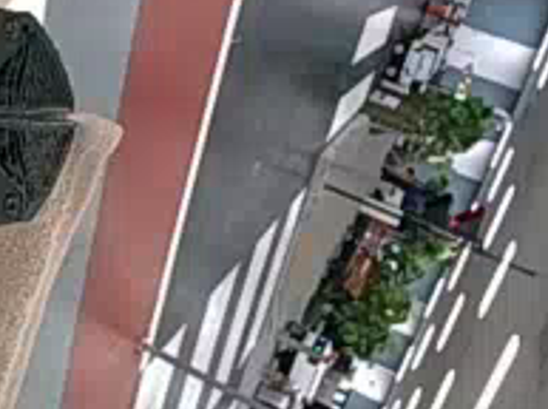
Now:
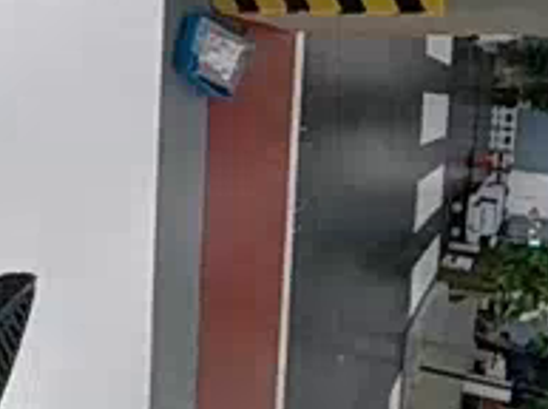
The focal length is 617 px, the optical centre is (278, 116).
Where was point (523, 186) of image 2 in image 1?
[467, 41]
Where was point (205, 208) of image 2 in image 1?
[143, 3]
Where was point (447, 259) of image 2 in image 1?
[375, 95]
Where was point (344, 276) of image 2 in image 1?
[273, 93]
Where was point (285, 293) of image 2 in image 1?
[211, 99]
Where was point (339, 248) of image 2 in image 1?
[273, 66]
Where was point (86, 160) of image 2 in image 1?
out of view
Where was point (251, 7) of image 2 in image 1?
out of view
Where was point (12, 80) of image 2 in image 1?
out of view
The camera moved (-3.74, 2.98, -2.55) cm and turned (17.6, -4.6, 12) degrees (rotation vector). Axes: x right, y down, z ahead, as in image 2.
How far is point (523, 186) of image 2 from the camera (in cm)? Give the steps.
Same point in image 1: (467, 41)
Lens distortion: small
Without the rotation = (467, 41) rotated by (-17.6, 4.6, -12) degrees = (522, 187)
Shift in x = 522 - 523 = -1 px, too small to triangulate
Depth ≈ 1422.0 cm
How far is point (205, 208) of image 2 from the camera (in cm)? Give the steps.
Same point in image 1: (143, 3)
Lens distortion: small
Without the rotation = (143, 3) rotated by (-17.6, 4.6, -12) degrees = (194, 218)
Shift in x = 194 - 205 = -11 px
Pixels from centre = 194 - 278 = -84 px
Depth = (focal length × move right - pixels from centre × move ahead) / shift = (617 × (-3.74) - (-84) × (-2.55)) / (-11) = (-2307.58 - 214.2) / (-11) = -2521.78 / (-11) = 229.3 cm
